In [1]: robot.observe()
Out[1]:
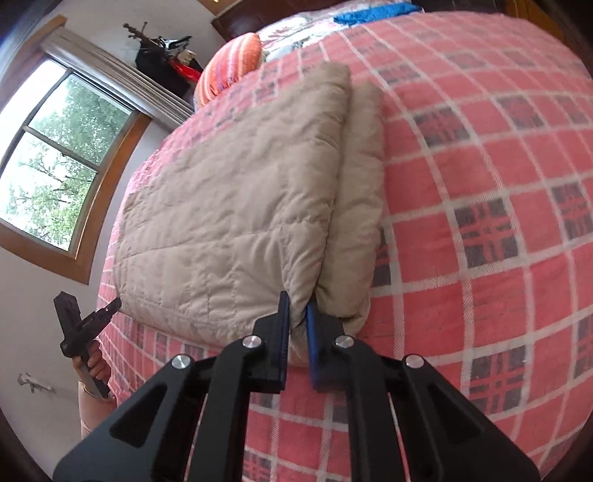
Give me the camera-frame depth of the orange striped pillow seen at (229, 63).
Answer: 91.3 cm.
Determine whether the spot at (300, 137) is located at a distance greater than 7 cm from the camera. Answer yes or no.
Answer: Yes.
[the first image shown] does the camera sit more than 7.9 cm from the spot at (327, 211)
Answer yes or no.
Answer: Yes.
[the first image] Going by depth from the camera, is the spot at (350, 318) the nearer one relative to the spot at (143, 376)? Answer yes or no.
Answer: Yes.
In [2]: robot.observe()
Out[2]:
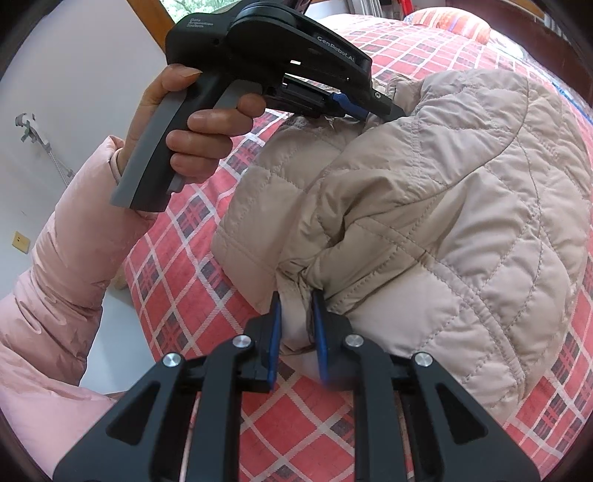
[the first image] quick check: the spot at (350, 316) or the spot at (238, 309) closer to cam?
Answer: The spot at (350, 316).
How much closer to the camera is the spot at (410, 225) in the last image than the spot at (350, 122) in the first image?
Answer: 3.4 cm.
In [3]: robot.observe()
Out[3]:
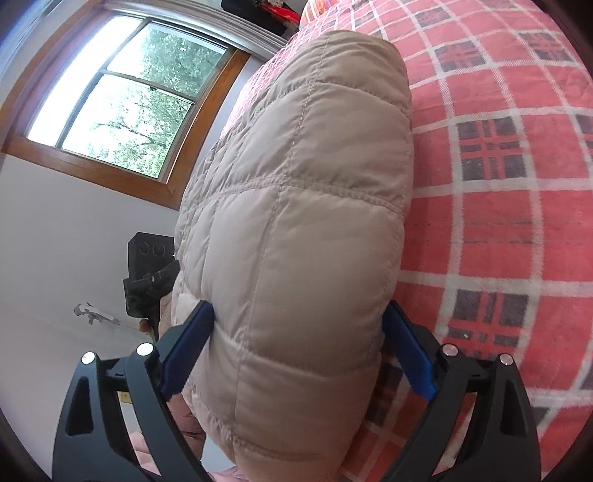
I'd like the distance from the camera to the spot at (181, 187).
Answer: 122.5 cm.
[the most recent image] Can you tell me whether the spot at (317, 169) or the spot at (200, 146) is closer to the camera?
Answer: The spot at (317, 169).
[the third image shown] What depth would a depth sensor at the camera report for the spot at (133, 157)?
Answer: 108.2 cm.
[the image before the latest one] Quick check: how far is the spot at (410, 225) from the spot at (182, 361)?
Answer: 11.7 cm.
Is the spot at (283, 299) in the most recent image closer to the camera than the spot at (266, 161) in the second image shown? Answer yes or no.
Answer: Yes.
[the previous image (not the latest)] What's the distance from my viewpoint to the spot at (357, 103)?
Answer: 13.5 cm.
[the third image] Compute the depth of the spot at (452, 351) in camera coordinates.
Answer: 6.3 cm.
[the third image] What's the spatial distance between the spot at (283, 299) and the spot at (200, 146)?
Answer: 149.9 cm.
